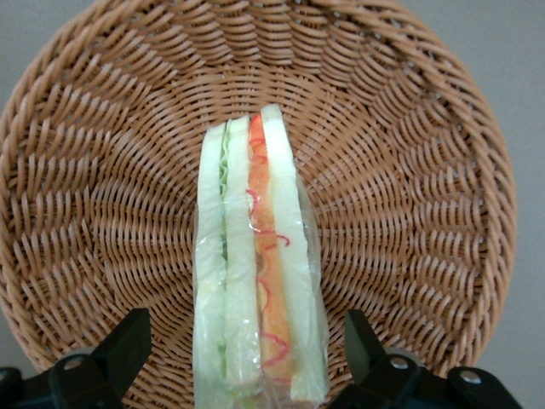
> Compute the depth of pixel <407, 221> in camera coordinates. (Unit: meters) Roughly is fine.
0.22 meters
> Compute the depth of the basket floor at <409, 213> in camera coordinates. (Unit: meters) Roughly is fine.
0.22 meters
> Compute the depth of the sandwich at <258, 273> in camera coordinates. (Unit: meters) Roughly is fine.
0.13 meters
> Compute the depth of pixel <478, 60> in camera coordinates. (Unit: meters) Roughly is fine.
0.21 meters
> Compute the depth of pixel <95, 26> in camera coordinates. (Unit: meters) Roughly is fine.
0.16 meters
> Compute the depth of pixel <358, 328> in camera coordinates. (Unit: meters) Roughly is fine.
0.13 meters
